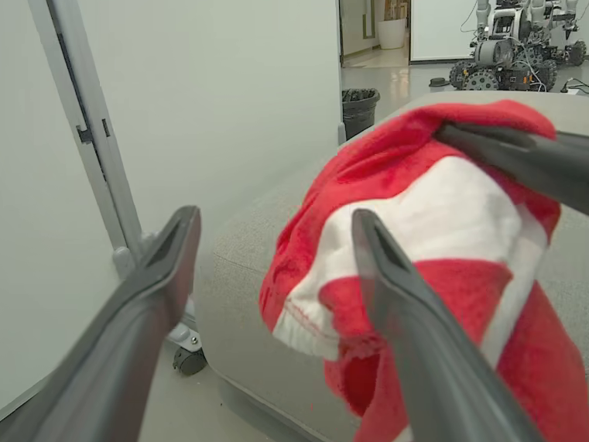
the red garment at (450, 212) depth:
11 cm
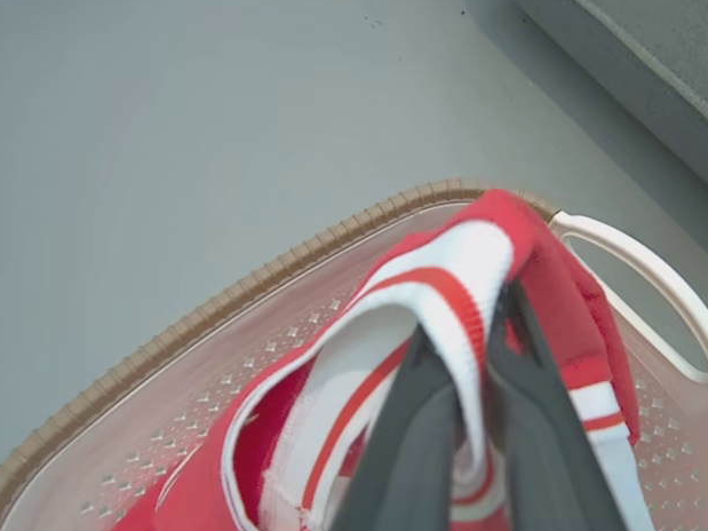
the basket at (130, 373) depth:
25 cm
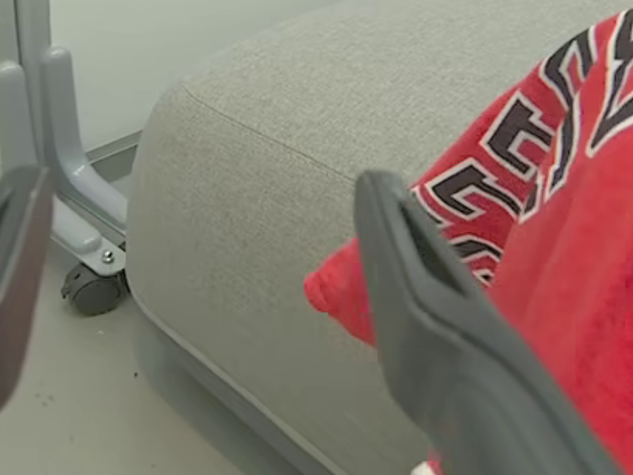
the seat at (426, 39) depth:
64 cm
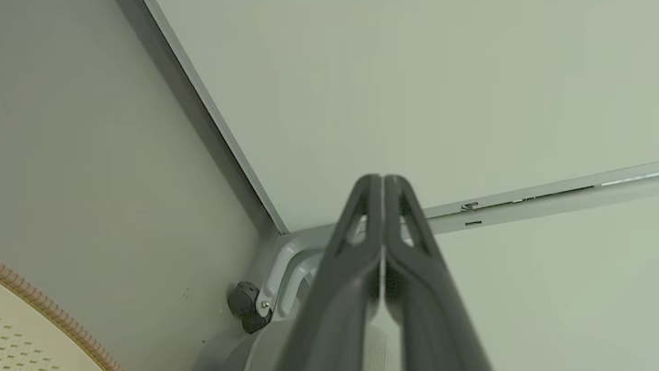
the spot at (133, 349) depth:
67 cm
